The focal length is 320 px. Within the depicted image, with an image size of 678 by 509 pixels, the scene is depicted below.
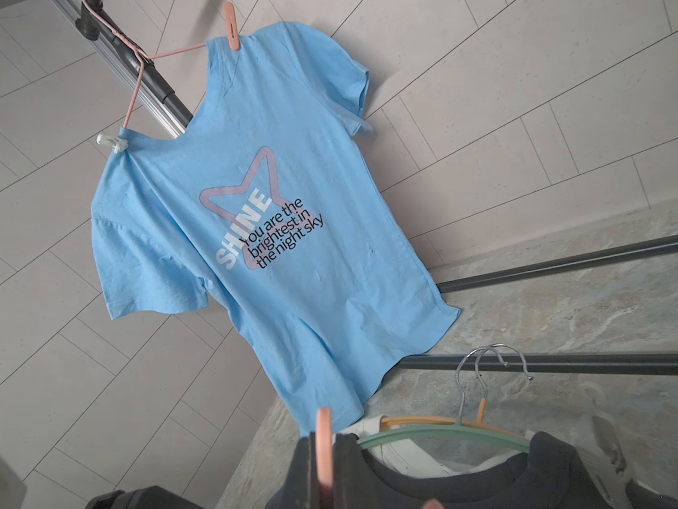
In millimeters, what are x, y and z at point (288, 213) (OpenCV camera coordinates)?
(-86, -62, 535)

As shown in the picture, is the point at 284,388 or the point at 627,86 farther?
the point at 284,388

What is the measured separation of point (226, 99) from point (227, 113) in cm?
1.8

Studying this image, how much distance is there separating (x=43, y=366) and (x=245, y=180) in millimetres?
489

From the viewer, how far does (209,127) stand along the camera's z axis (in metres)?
0.469

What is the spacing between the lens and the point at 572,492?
0.211 m

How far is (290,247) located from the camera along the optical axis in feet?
1.805

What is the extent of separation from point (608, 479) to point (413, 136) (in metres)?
0.495

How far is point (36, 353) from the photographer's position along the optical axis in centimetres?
55.3

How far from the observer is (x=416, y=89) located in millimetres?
524

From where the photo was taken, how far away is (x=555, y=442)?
0.228 meters

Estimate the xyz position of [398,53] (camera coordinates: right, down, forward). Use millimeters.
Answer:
(88, -282, 503)

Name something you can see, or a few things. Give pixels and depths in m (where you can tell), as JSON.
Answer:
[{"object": "green hanger", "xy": [441, 431]}, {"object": "dark t-shirt", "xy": [478, 499], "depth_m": 0.247}]

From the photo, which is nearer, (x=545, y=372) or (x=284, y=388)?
(x=545, y=372)

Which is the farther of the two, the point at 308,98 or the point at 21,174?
the point at 21,174

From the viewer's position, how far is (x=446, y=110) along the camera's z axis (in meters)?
0.525

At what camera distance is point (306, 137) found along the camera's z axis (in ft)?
1.675

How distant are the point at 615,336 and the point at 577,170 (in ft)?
0.787
